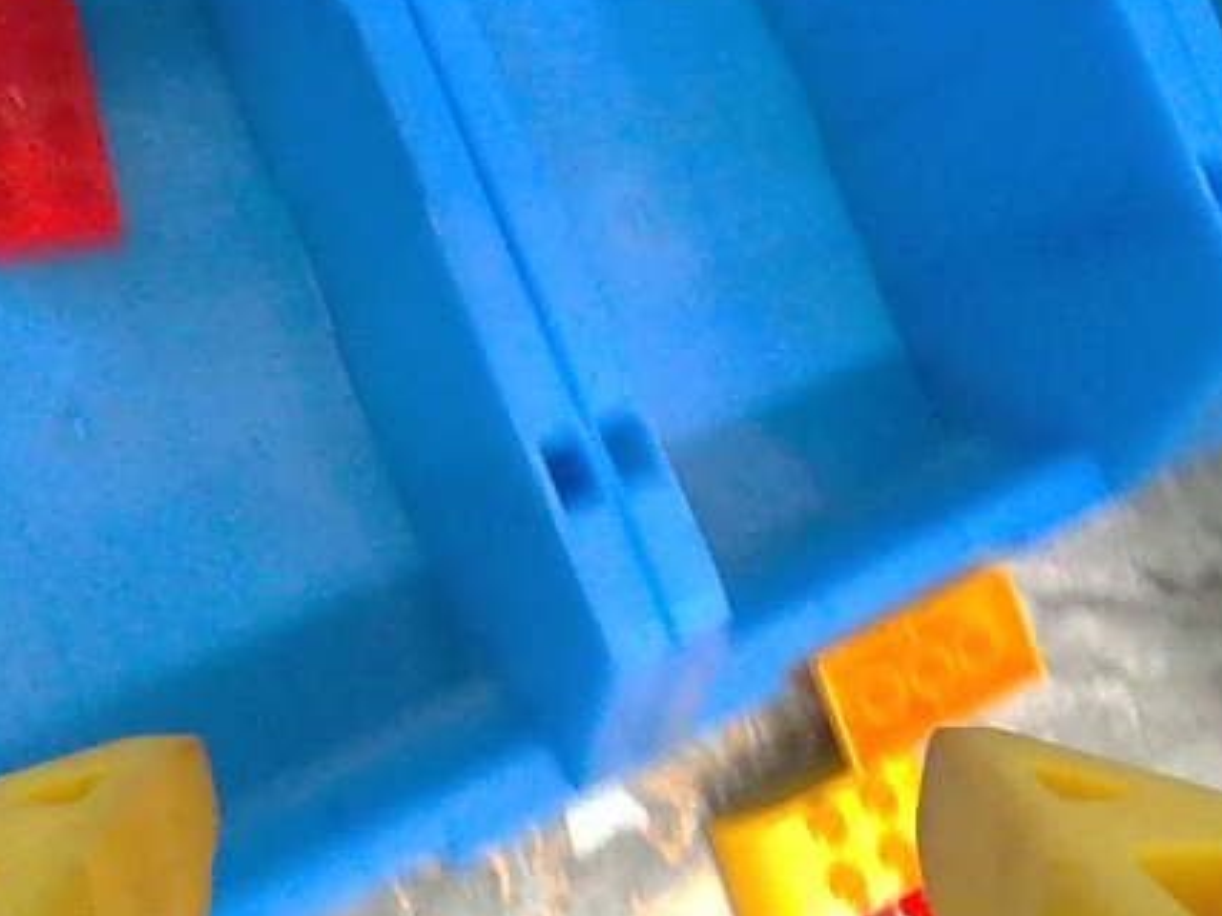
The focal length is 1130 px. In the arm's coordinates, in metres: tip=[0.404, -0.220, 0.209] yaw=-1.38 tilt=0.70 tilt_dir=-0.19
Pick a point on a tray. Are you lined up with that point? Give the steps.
Tray: pixel (473, 342)
Where the gripper would land if lowered straight down: (331, 663)
Gap right in the image ≈ 0.010 m
Gap up in the image ≈ 0.056 m
Image right, in the arm's axes = (cos(yaw), sin(yaw)) = (cos(-1.38), sin(-1.38)) = (0.190, -0.982)
Image up, in the arm's axes = (-sin(yaw), cos(yaw)) = (0.982, 0.190)
Move = gap right · image right + gap up · image up = 0.010 · (0.190, -0.982) + 0.056 · (0.982, 0.190) = (0.057, 0.001) m
Goal = tip + move = (0.404, -0.220) + (0.057, 0.001) = (0.461, -0.219) m
Distance to move = √(0.057² + 0.001²) = 0.057 m
Lined up (within 0.02 m)? 0.057 ≥ 0.02, so no
